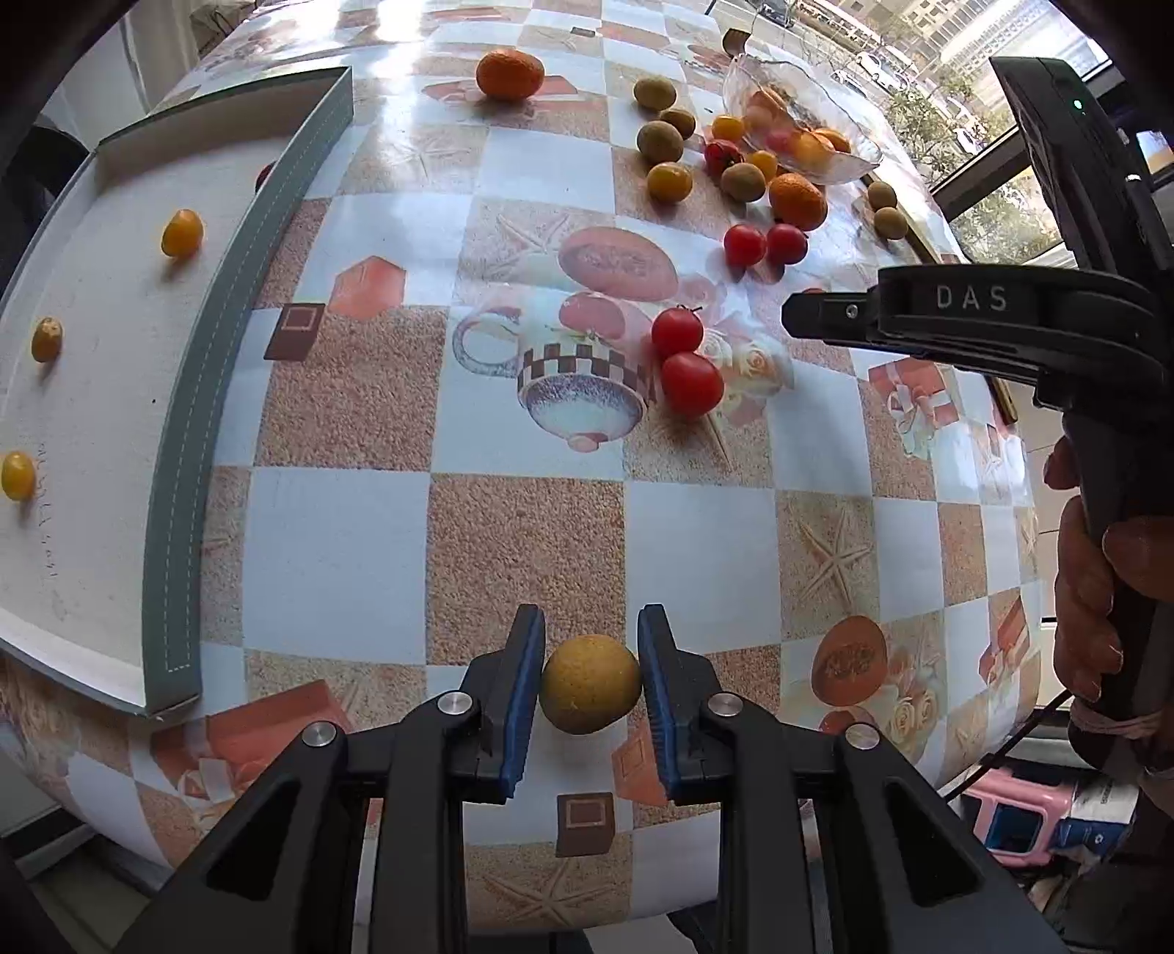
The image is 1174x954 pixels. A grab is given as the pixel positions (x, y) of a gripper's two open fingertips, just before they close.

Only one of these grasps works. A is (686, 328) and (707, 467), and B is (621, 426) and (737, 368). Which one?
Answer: B

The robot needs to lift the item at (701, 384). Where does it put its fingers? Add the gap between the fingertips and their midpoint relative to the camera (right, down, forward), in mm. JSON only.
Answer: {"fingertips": [[625, 390], [734, 394]], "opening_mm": 48, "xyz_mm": [35, -42, 167]}

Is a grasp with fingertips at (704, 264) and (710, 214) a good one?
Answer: No

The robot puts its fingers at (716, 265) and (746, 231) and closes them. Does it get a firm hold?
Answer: Yes

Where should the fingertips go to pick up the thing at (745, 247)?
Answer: [[730, 288], [742, 221]]

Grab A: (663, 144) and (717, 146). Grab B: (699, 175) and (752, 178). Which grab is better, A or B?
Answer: B

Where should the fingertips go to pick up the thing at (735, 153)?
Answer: [[693, 139], [762, 221]]

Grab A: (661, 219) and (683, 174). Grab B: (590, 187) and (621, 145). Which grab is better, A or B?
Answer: A

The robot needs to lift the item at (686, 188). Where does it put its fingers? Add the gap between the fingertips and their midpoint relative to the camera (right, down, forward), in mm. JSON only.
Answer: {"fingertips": [[624, 173], [704, 208]], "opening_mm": 44, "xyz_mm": [37, -157, 188]}

